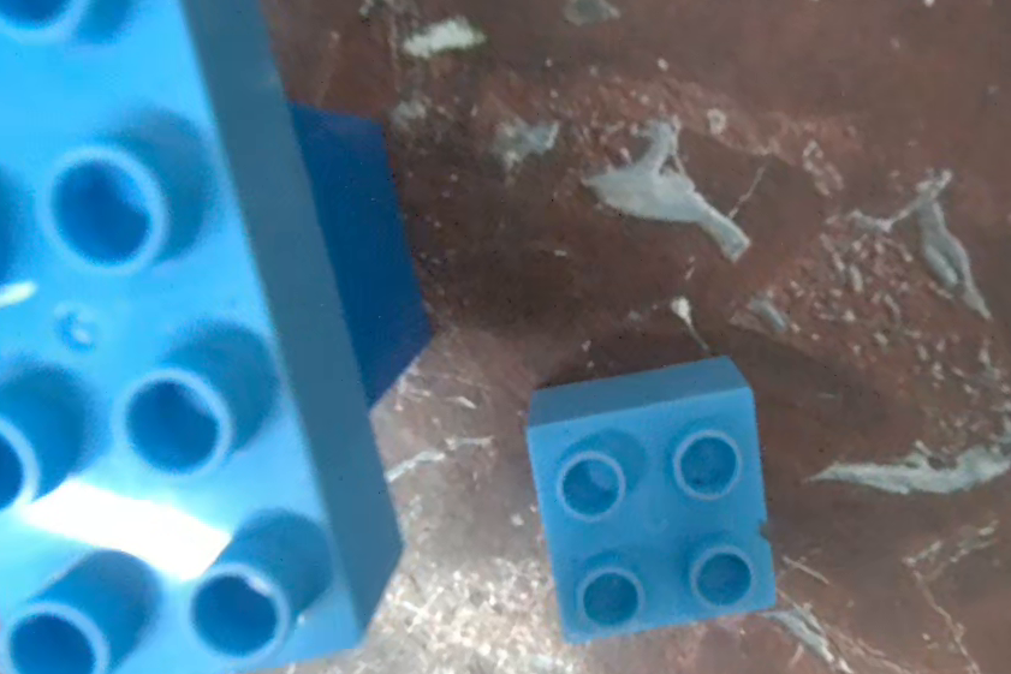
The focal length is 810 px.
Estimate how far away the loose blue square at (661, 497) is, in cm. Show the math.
True size ~ 3.2 cm
Edge pixels: (541, 520), (762, 479)
Size in the image = sqrt((762 - 541)**2 + (520 - 479)**2) = 225 px
Depth = focal length * true size / size in the image = 810 * 3.2 / 225 = 11.5 cm
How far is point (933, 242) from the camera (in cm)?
12.8
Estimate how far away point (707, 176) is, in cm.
12.4
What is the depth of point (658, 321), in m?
0.13
